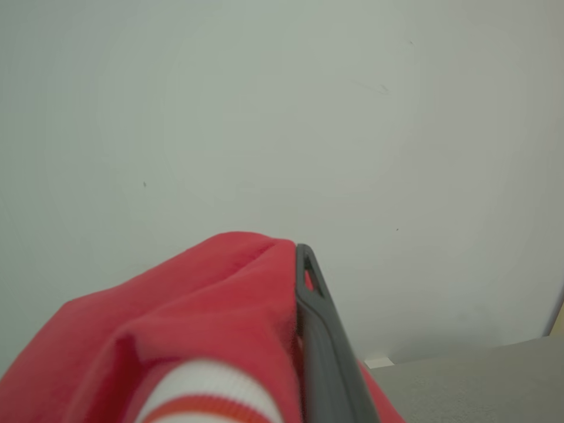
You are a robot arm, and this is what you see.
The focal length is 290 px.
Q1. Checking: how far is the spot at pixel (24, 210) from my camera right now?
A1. 468 mm

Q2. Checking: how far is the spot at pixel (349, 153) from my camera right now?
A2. 580 mm

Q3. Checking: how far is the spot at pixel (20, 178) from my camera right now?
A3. 459 mm

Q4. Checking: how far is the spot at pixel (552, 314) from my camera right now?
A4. 845 mm

